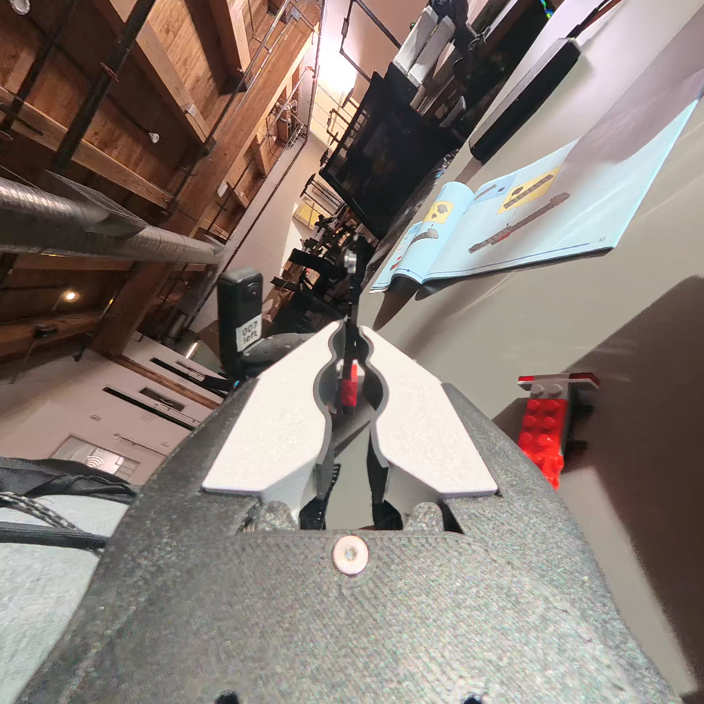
Question: what is distance of the spot at (616, 241) to the camera
(in cm) Use a full sentence.
Answer: The spot at (616, 241) sits 15.9 cm from the camera.

Question: Which of the spot at (348, 345) and the spot at (42, 362) is at the front, depth-wise? Use a full sentence.
Answer: Of the spot at (348, 345) and the spot at (42, 362), the camera is closer to the spot at (348, 345).

Question: The spot at (55, 118) — depth in cm? Use a full sentence.
Answer: In camera coordinates, the spot at (55, 118) has a depth of 273.9 cm.

